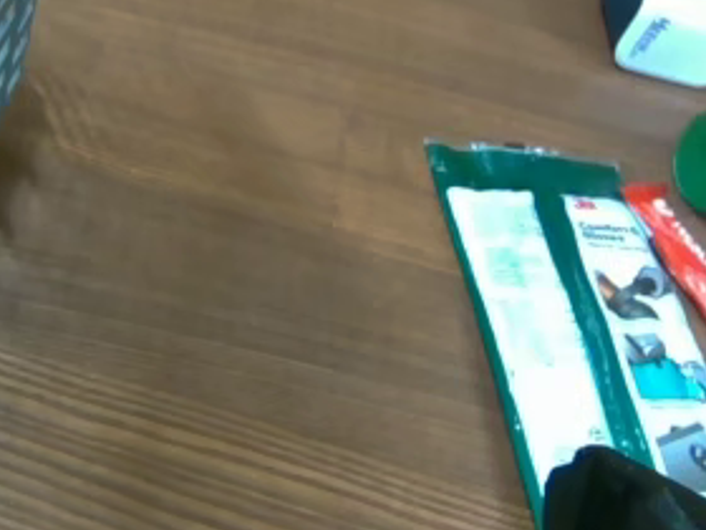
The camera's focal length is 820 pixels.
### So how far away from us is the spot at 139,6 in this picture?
52.1 centimeters.

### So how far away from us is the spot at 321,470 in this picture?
39.8 centimeters.

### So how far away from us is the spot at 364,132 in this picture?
52.7 centimeters.

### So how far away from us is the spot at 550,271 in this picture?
50.2 centimeters.

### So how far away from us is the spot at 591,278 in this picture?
50.6 centimeters.

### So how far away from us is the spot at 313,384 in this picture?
42.1 centimeters.

